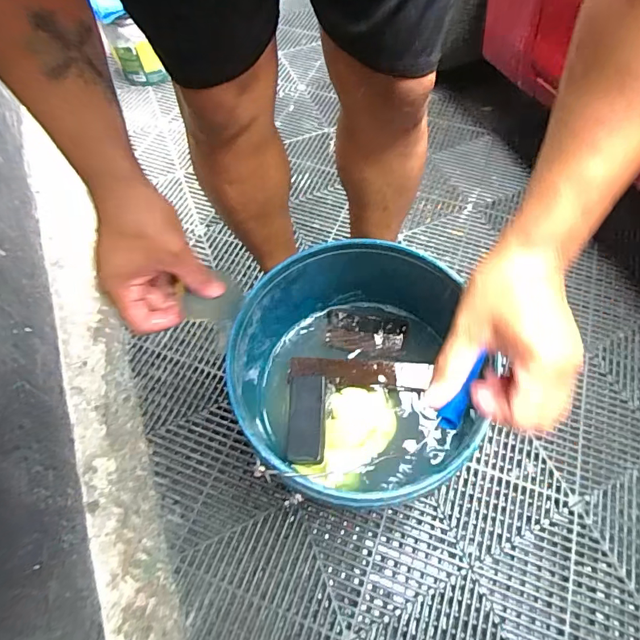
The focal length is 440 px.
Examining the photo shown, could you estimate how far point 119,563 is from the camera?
75.3 cm

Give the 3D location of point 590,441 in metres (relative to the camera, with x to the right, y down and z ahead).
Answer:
(0.472, 0.206, 0.751)

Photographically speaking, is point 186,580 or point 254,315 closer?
point 254,315

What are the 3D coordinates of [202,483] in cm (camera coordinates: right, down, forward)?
(-18.6, 25.9, 77.5)

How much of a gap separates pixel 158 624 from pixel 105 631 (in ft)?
0.242

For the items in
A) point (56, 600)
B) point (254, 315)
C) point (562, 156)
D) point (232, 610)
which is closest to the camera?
point (562, 156)

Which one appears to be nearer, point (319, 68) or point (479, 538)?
point (479, 538)

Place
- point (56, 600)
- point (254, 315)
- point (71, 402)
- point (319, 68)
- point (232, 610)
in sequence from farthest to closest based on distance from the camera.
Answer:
point (319, 68) > point (71, 402) > point (232, 610) > point (56, 600) > point (254, 315)

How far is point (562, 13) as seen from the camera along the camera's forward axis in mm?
710

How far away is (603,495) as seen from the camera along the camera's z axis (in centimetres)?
71.5

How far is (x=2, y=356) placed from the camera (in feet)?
2.343

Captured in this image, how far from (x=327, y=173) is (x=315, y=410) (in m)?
0.671

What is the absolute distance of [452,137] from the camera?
1.110 m

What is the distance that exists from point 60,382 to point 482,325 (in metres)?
0.821

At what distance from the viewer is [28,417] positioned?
2.361 feet

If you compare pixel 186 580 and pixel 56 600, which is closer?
pixel 56 600

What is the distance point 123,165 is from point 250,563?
0.607m

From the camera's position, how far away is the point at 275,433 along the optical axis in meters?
0.604

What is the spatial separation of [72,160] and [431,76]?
0.370 meters

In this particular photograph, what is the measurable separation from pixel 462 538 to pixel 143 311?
0.594 metres

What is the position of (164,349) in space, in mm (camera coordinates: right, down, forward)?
(-288, 49, 879)

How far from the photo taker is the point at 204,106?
19.00 inches

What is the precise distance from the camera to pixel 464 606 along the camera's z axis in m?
0.674
